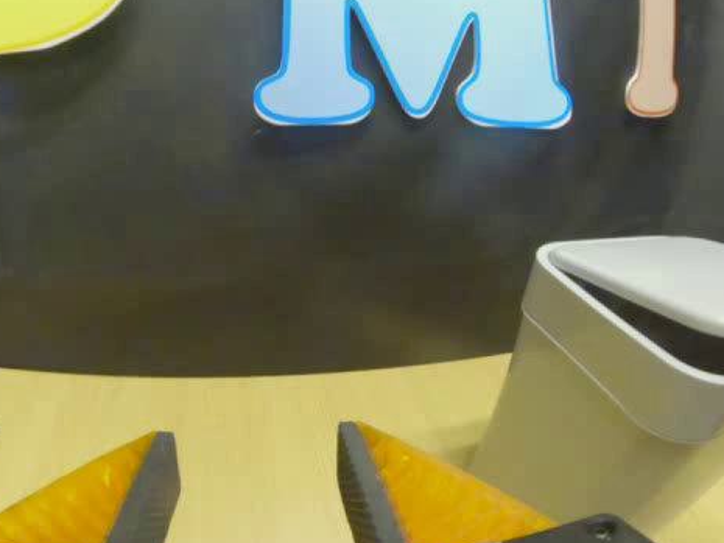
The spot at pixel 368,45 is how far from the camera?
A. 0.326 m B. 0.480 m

B. 0.480 m

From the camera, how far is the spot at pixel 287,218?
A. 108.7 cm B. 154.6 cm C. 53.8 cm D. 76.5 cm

C. 53.8 cm

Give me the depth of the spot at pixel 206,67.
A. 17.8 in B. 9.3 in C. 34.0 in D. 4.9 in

A. 17.8 in

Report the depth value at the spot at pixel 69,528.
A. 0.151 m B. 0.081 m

B. 0.081 m

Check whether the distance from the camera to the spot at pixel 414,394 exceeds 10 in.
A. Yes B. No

A. Yes

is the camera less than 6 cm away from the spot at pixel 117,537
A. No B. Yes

A. No

